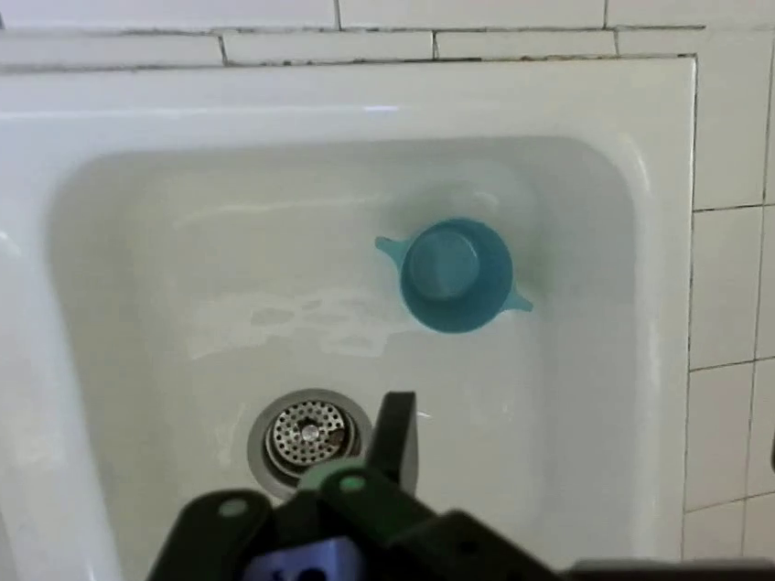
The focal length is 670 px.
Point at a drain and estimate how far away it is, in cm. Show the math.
Pixel: (309, 428)
Endpoints: (251, 466), (356, 404)
Size in pixels = √((356 - 251)² + (466 - 404)²) = 122 px
Physical size ≈ 10.9 cm
Depth = focal length × physical size / size in pixels = 670 × 10.9 / 122 = 59.9 cm
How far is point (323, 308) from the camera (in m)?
0.58
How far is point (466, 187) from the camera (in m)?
0.57
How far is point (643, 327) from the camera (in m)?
0.47
